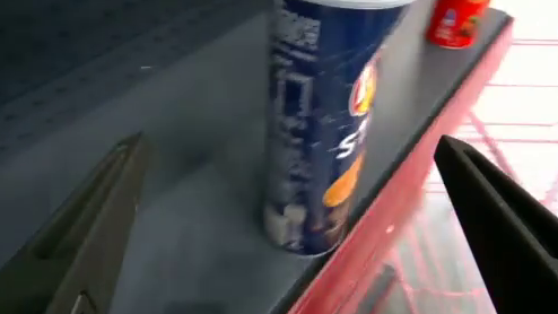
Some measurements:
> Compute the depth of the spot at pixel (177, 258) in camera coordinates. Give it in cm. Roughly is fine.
28 cm
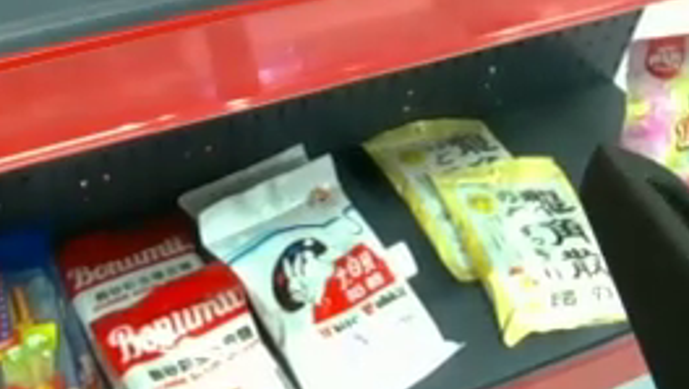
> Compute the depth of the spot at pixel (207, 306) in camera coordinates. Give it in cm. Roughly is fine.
67 cm
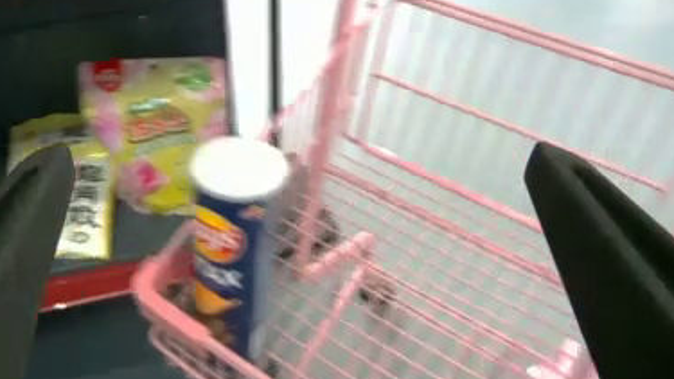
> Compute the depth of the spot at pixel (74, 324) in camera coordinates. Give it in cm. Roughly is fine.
106 cm
